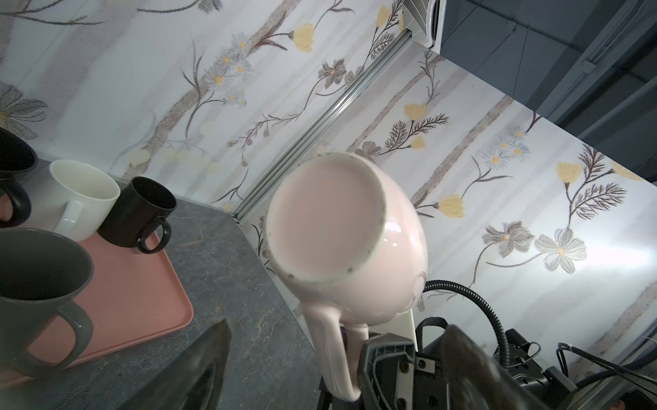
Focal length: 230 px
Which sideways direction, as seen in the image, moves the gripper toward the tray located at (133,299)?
left
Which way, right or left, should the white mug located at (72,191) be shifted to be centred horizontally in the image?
right
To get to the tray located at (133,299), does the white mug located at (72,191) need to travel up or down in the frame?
down
